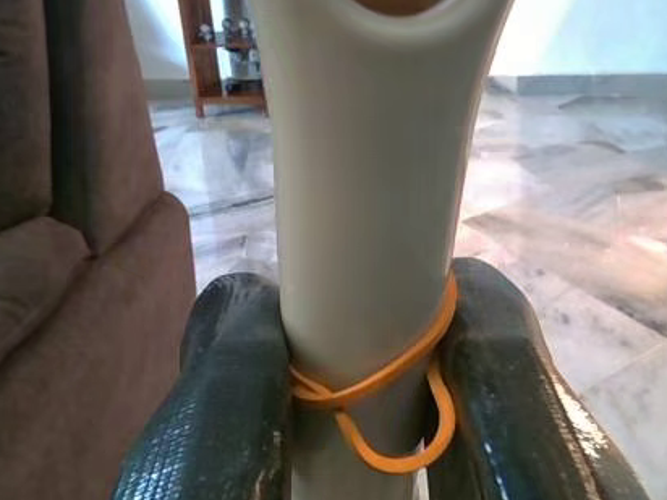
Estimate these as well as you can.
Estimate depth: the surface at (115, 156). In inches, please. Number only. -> 31.9
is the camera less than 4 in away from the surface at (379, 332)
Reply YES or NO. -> YES
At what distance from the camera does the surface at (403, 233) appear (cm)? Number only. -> 6.7
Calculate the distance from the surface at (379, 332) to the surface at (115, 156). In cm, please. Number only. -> 79.8
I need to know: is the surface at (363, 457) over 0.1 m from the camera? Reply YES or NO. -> NO
